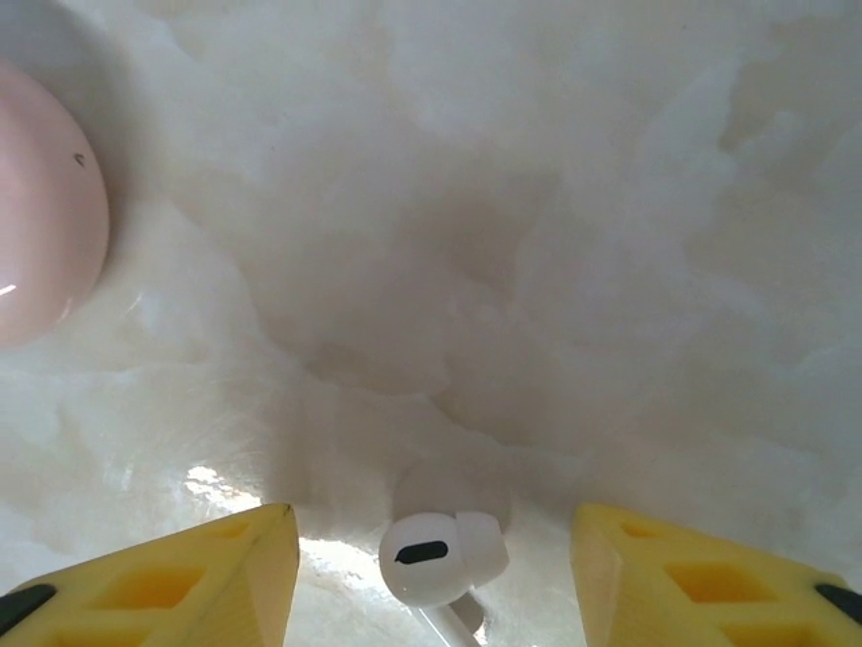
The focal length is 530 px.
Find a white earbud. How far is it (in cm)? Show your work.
Location: (438, 553)
Edges: (384, 579), (492, 579)
Size in pixels = 492 - 384 = 108 px
Actual size ≈ 1.9 cm
Distance from the camera = focal length · actual size / size in pixels = 530 · 1.9 / 108 = 9.3 cm
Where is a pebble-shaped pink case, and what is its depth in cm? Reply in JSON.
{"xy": [41, 202], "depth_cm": 7.9}
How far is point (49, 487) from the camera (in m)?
0.105
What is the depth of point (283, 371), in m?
0.097
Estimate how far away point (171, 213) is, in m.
0.094
